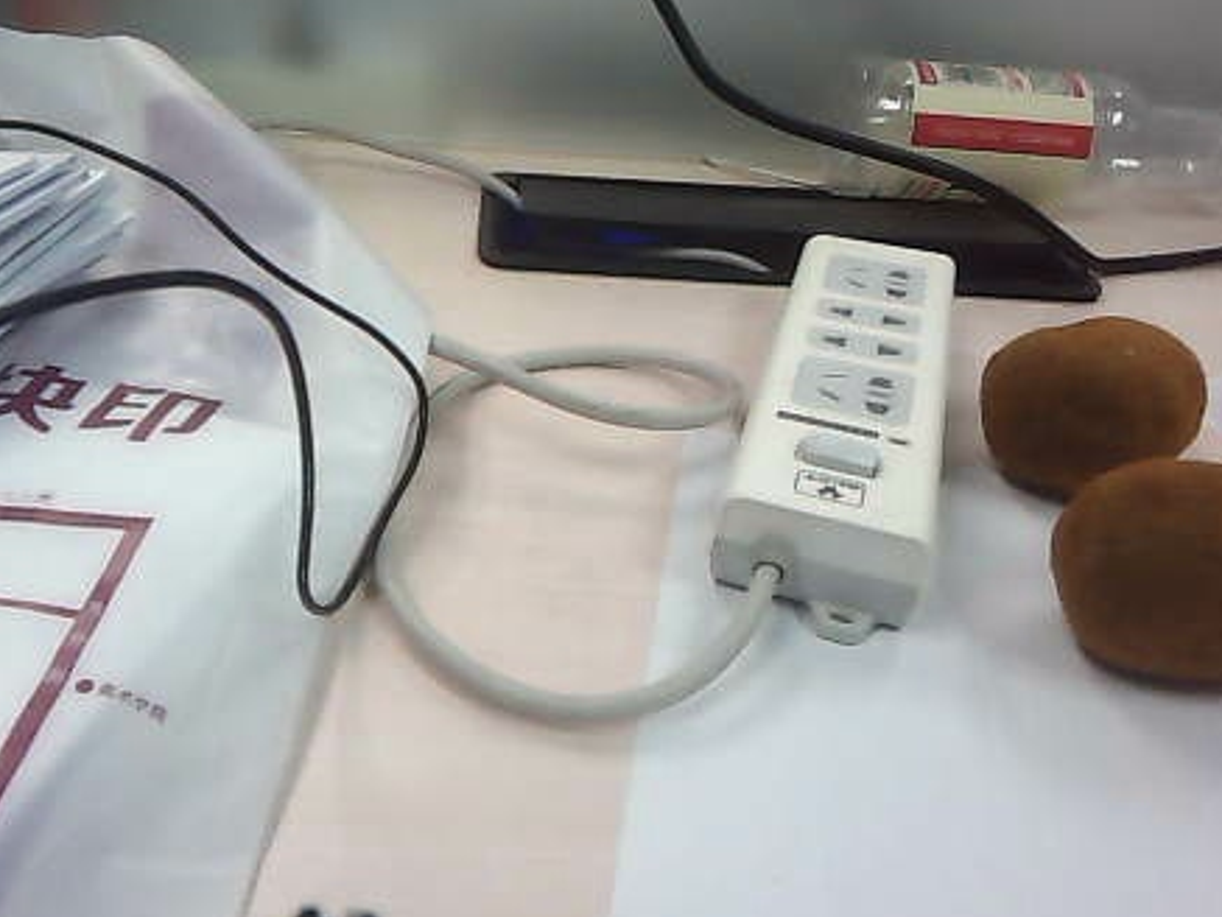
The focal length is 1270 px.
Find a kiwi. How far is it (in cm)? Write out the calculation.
Position in the image: (1192, 568)
Edges: (1191, 462), (1191, 680)
Size in pixels = 680 - 462 = 218 px
Physical size ~ 5.5 cm
Depth = focal length * physical size / size in pixels = 1270 * 5.5 / 218 = 32.0 cm
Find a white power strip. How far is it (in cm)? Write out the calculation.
Position in the image: (837, 465)
Edges: (752, 414), (942, 460)
Size in pixels = sqrt((942 - 752)**2 + (460 - 414)**2) = 195 px
Physical size ~ 5.4 cm
Depth = focal length * physical size / size in pixels = 1270 * 5.4 / 195 = 35.2 cm
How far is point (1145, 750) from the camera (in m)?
0.316
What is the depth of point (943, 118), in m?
0.579
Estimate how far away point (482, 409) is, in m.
0.443
